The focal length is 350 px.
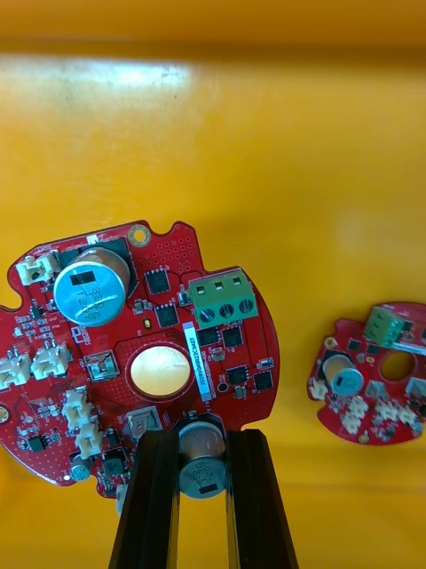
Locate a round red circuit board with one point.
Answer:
(143, 356)

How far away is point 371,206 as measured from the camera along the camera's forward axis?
16.0 centimetres

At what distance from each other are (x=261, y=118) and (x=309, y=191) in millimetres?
38

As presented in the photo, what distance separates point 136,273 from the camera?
106 millimetres

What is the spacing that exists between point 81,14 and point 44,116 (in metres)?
0.041

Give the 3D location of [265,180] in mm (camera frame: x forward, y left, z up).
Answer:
(156, -27, 42)

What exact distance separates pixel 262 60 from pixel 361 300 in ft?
0.402

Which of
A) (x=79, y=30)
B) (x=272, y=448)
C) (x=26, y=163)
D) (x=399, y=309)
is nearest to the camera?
(x=79, y=30)

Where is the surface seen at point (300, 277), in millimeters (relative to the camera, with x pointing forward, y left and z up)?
(176, -48, -1)

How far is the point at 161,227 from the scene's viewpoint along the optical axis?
167 millimetres

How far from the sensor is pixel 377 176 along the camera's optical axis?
0.154 meters

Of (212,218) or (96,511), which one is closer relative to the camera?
(212,218)

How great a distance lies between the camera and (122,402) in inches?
4.61

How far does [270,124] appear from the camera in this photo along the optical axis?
0.146m

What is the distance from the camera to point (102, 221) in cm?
16.6

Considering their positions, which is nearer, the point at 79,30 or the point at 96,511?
the point at 79,30

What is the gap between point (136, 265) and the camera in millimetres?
105
